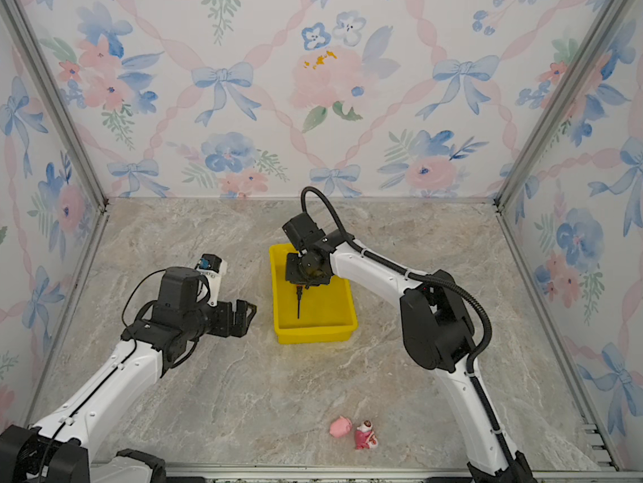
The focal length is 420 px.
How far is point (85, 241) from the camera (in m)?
1.20
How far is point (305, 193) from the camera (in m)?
0.90
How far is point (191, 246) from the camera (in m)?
1.12
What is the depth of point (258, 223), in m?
1.18
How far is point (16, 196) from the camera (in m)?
0.87
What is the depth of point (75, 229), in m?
1.15
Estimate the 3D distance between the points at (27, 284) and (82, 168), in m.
0.37
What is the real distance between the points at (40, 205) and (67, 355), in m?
0.35
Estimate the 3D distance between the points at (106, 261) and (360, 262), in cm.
69.8
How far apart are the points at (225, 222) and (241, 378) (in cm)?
44.9
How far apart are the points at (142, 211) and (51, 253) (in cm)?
27.5
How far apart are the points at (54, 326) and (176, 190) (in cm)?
48.4
